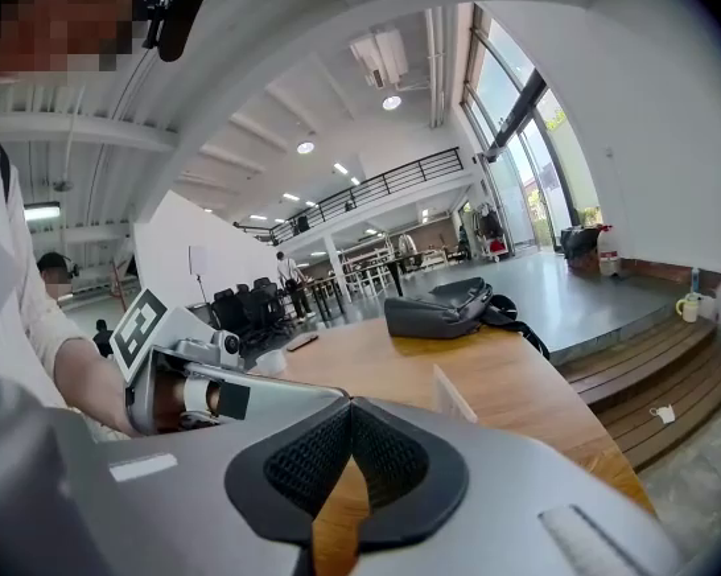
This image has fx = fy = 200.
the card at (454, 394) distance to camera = 0.5ft.
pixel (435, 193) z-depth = 17.3ft.
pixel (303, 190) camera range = 19.3ft.
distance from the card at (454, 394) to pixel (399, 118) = 22.1ft.
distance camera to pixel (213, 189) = 15.1ft.
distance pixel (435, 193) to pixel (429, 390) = 19.9ft.
